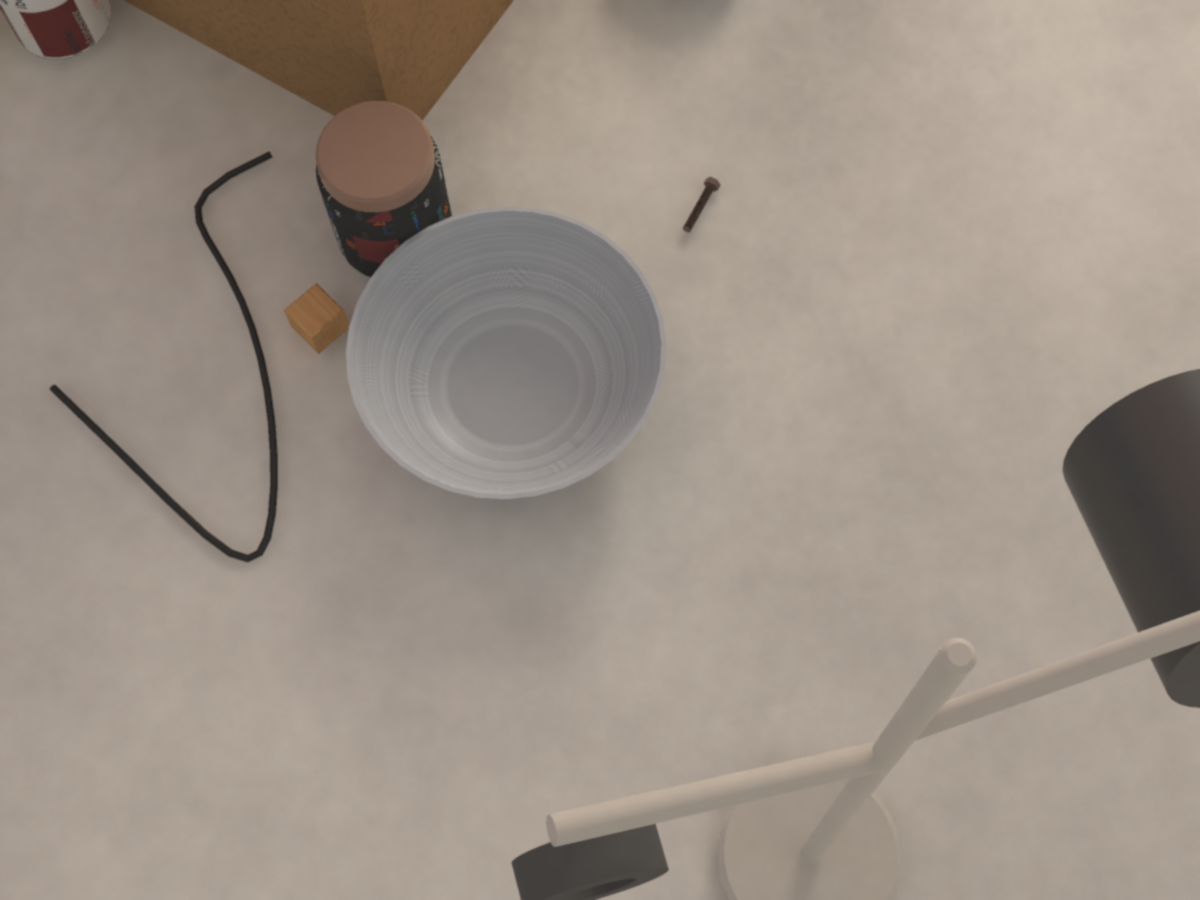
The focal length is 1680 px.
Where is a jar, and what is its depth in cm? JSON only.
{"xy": [379, 180], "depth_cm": 97.9}
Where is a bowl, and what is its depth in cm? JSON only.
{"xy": [506, 352], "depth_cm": 104.7}
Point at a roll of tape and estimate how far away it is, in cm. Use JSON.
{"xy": [591, 866], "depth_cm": 62.5}
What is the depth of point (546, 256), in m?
1.04
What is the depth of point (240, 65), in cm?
113.0
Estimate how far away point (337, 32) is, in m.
1.00
